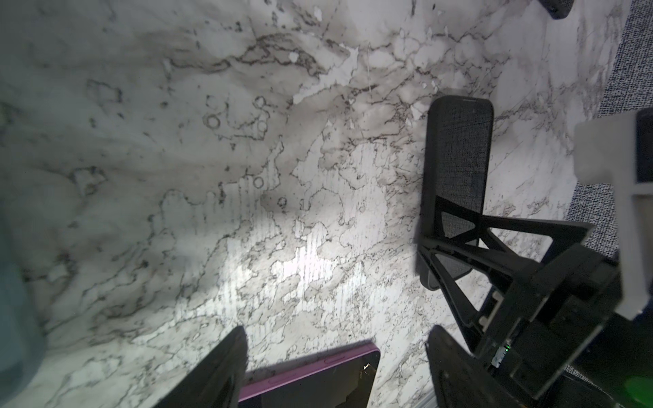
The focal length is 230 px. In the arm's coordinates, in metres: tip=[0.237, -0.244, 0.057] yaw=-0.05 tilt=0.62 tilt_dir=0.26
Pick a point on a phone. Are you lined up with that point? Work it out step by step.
Phone: at (332, 383)
Where the gripper would land, going straight down: (284, 280)
Error right in the picture ≈ 0.027 m
Error up in the picture ≈ -0.085 m
Picture right, in the arm's axes = (cos(yaw), sin(yaw)) = (cos(-0.05), sin(-0.05)) = (0.999, -0.050)
Picture up, in the arm's axes = (-sin(yaw), cos(yaw)) = (0.050, 0.999)
Move = error right × picture right + error up × picture up = 0.027 × (0.999, -0.050) + (-0.085) × (0.050, 0.999) = (0.023, -0.086) m
New position = tip + move = (0.237, -0.244) + (0.023, -0.086) = (0.260, -0.330) m
Distance to move = √(0.023² + (-0.086)²) = 0.089 m
Lined up (within 0.02 m)? 0.089 ≥ 0.02, so no
